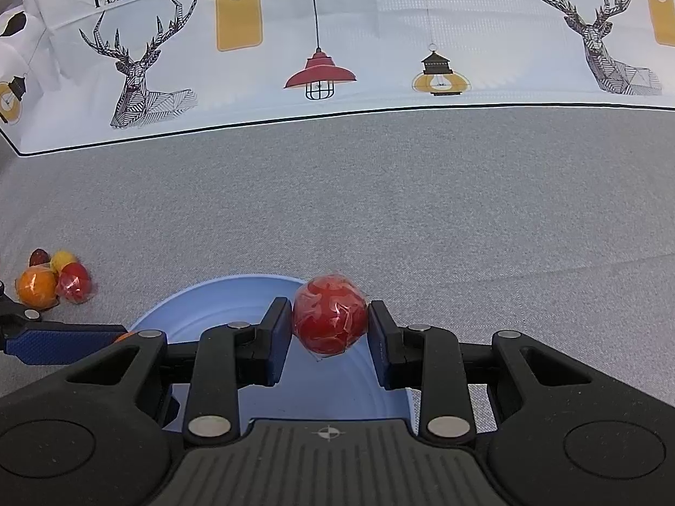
1. how wide the red ball seen at x=330, y=322 is (millimeters)? A rough figure will do. Digits only.
28
2. What's the range from the camera to the blue plate seen at x=204, y=306 (millimeters)? A rough figure will do. Digits only.
263
3. What depth would a depth sensor at the camera report for the red ball seen at x=330, y=322 (millimeters)? A rough figure will do. Digits only.
135
